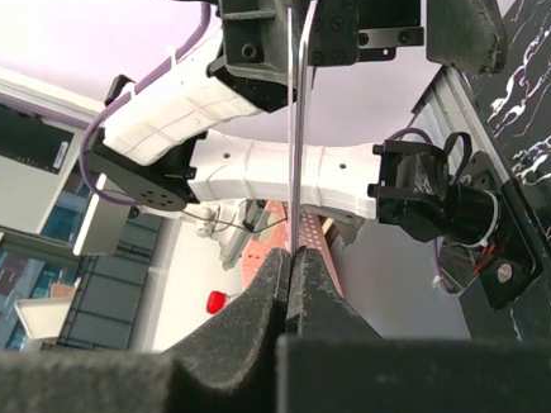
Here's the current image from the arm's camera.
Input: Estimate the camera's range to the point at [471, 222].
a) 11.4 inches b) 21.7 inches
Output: b) 21.7 inches
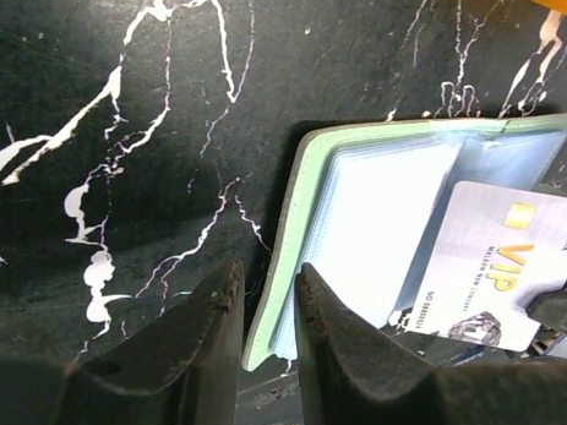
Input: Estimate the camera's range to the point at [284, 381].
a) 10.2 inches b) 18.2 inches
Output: a) 10.2 inches
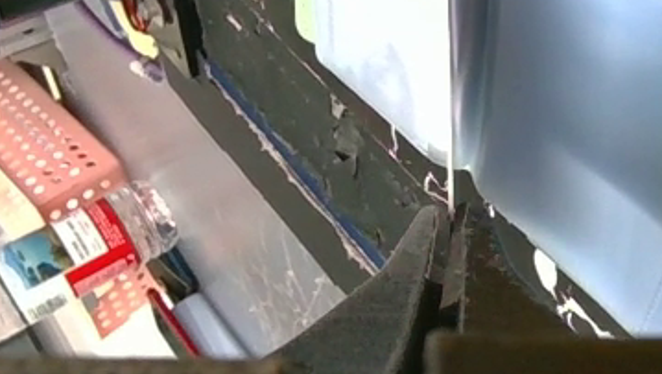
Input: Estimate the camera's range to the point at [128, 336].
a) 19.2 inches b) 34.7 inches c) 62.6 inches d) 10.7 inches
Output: b) 34.7 inches
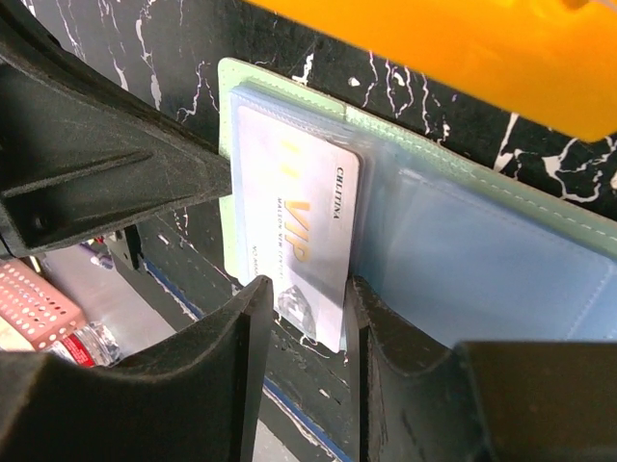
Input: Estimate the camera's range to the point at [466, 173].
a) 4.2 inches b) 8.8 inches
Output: a) 4.2 inches
